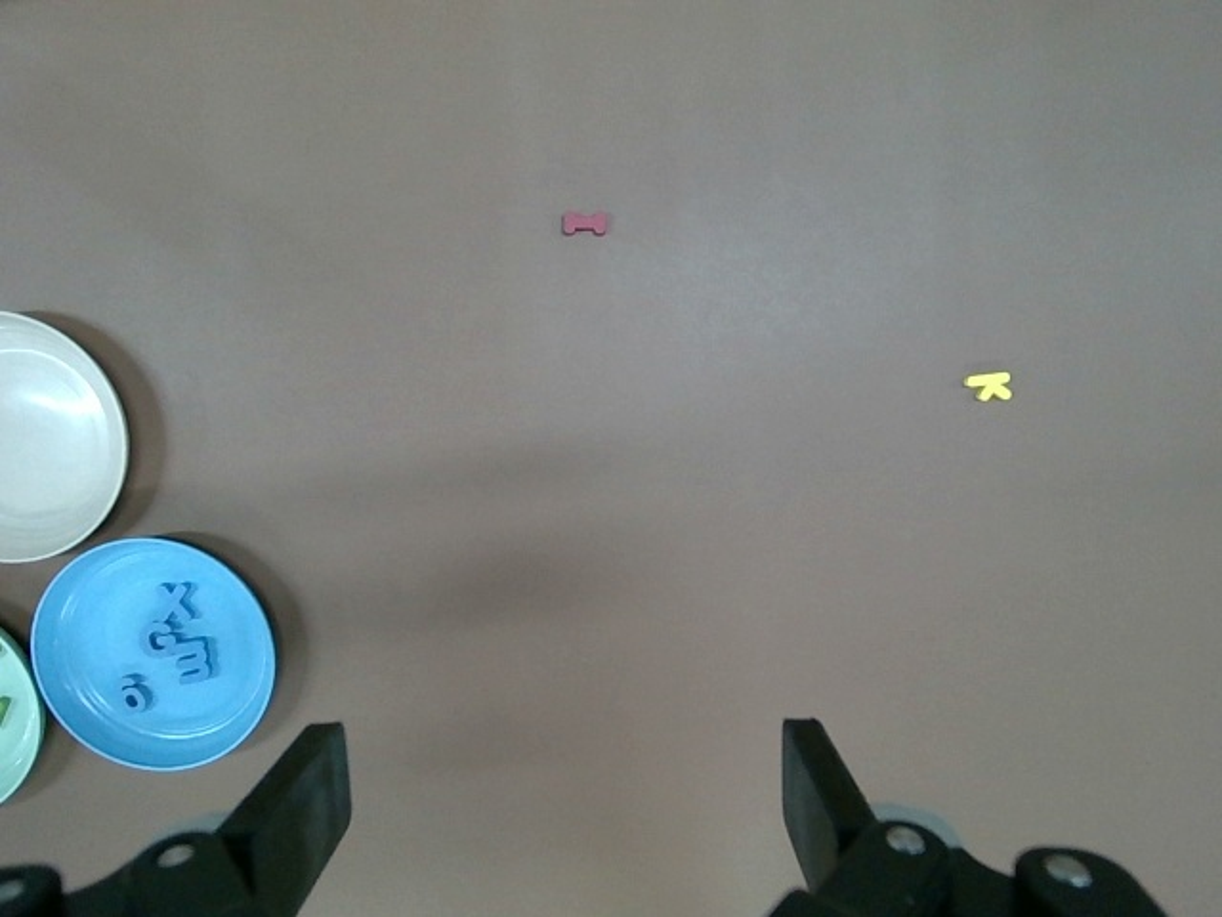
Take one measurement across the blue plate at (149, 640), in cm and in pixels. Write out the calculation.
Real span ≈ 19.6 cm
Opposite edges: (152, 539), (152, 768)
Span in the image = 768 - 539 = 229 px
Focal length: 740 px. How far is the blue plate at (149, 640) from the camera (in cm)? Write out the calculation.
Distance from the camera = focal length · real span / span in the image = 740 · 19.6 / 229 = 63.3 cm
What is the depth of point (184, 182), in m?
0.57
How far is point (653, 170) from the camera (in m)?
0.56
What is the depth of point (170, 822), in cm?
64.0
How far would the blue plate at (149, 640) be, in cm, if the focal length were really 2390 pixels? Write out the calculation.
Distance from the camera = focal length · real span / span in the image = 2390 · 19.6 / 229 = 204.6 cm
